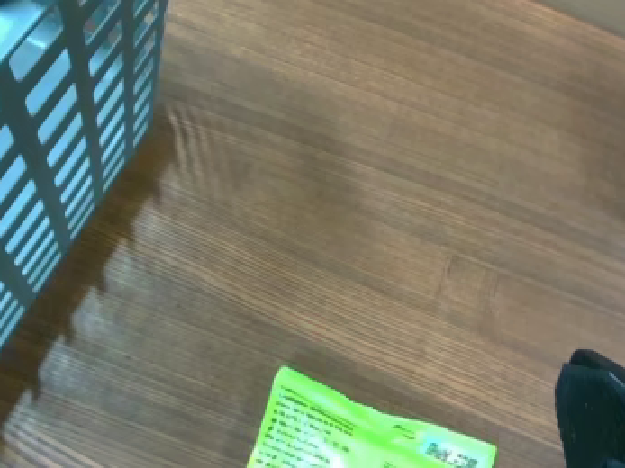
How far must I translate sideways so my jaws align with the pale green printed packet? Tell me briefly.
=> Maybe 41 millimeters to the right.
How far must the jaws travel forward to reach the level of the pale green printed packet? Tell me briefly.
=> Still 166 millimeters.
